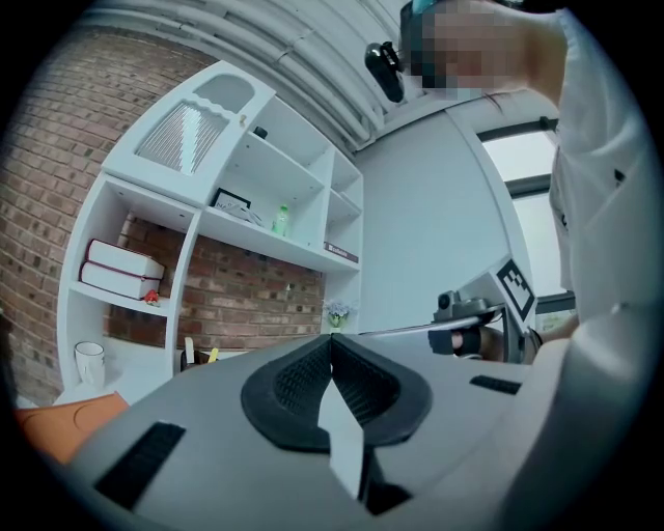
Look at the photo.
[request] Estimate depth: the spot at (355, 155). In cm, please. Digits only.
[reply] 160.6
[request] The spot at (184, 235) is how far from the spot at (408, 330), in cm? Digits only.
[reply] 75.0
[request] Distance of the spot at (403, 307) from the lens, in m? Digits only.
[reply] 0.915
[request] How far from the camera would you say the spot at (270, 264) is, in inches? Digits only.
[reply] 29.9
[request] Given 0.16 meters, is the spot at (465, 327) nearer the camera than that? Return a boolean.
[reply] True
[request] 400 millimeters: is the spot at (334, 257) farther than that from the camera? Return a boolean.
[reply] True
